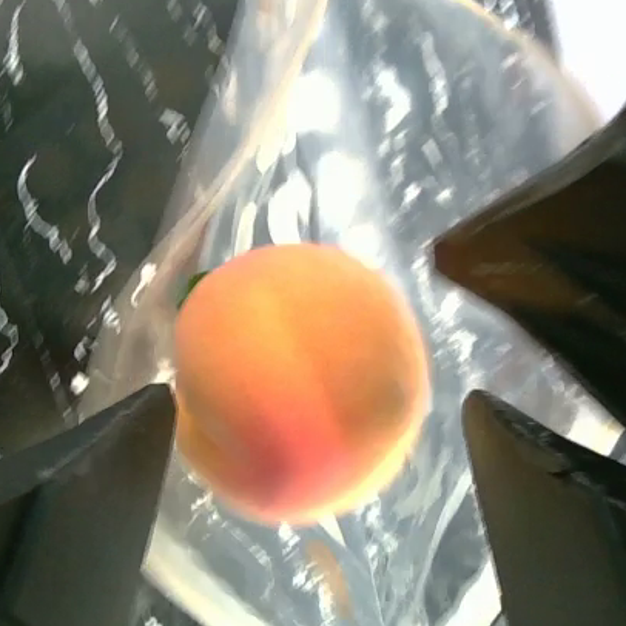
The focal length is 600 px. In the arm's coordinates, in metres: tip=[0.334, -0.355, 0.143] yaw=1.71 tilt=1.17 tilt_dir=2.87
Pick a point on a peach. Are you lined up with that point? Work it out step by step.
Peach: at (301, 353)
Going straight down, the gripper lands at: (318, 407)
Error right in the image ≈ -0.004 m
Error up in the image ≈ 0.014 m
Image right, in the arm's axes = (cos(yaw), sin(yaw)) = (cos(1.71), sin(1.71)) = (-0.139, 0.990)
Image up, in the arm's axes = (-sin(yaw), cos(yaw)) = (-0.990, -0.139)
Move = error right × image right + error up × image up = -0.004 × (-0.139, 0.990) + 0.014 × (-0.990, -0.139) = (-0.013, -0.006) m
New position = tip + move = (0.334, -0.355) + (-0.013, -0.006) = (0.321, -0.361) m
Length of the move = √((-0.013)² + (-0.006)²) = 0.014 m
Lined up (within 0.02 m)? 0.014 < 0.02, so yes
